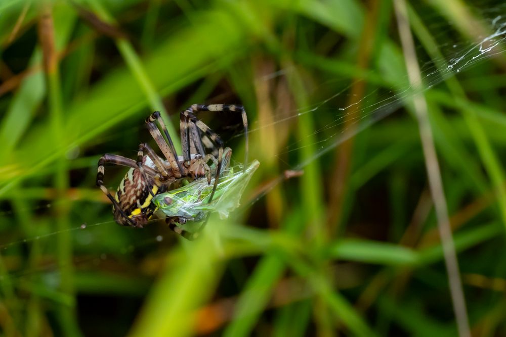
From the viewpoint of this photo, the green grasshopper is 10.6 centimetres away.
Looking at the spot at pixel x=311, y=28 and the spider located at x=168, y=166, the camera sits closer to the spider located at x=168, y=166.
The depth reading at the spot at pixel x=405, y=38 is 13.7 centimetres.
